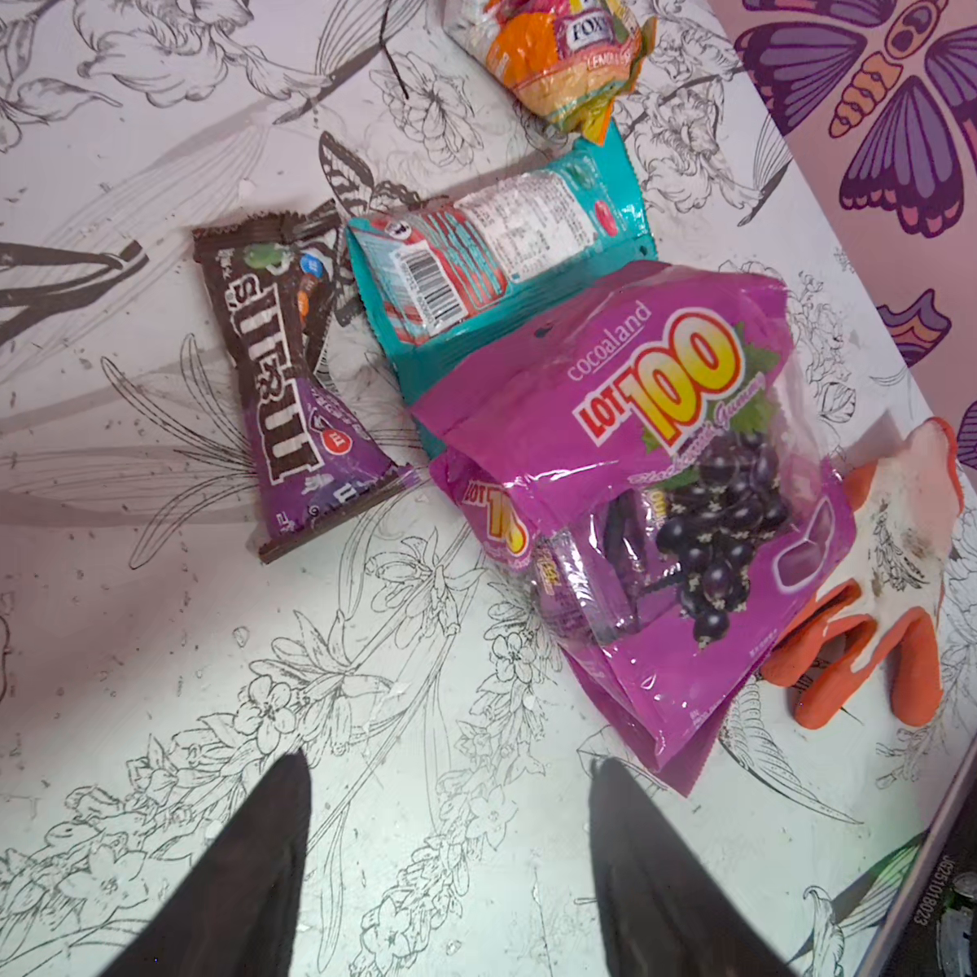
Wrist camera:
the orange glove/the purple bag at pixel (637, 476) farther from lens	orange glove
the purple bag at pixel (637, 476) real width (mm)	123
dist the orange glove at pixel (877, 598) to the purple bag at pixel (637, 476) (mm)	230
